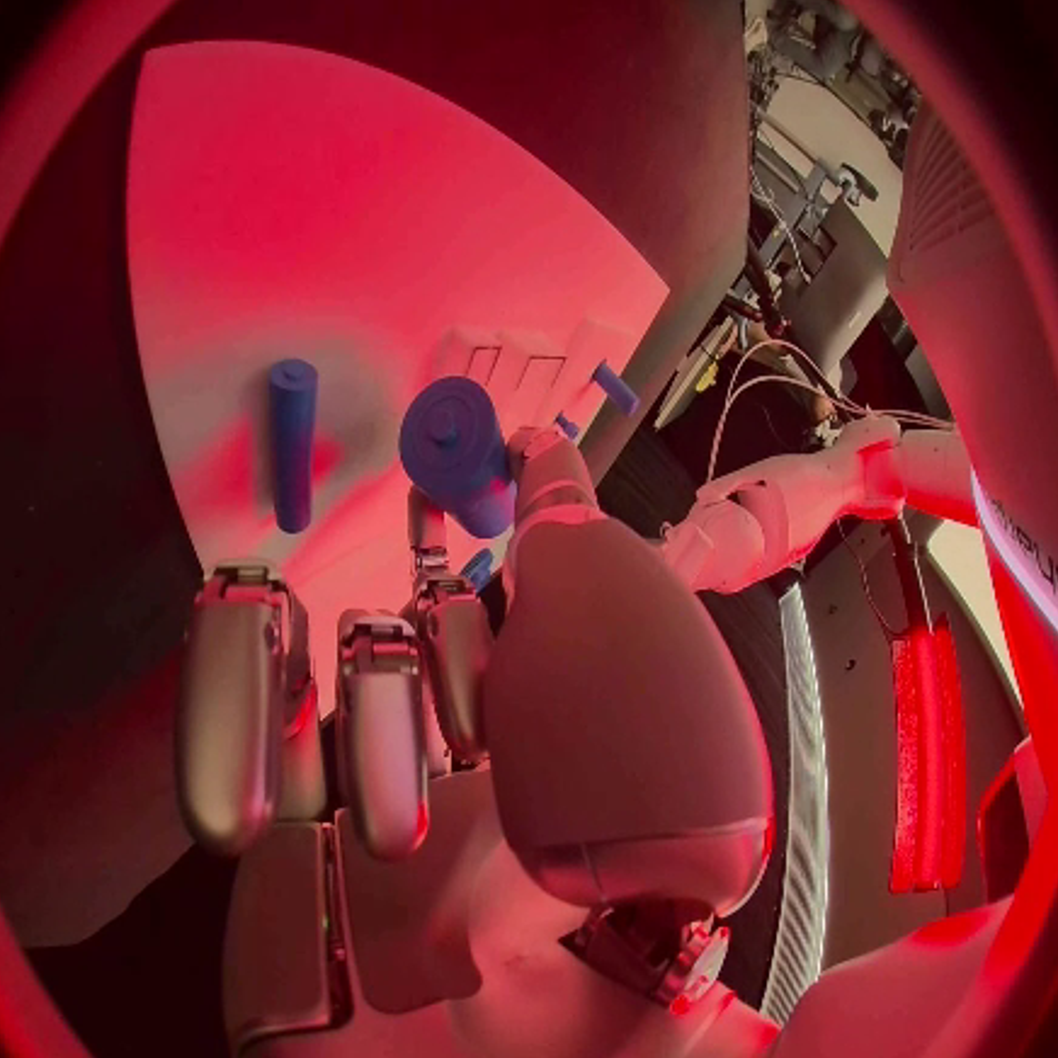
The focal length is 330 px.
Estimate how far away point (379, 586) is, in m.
0.22
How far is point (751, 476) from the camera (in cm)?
32.0
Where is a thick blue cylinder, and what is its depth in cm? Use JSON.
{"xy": [292, 384], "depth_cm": 7.2}
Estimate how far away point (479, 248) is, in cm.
9.8
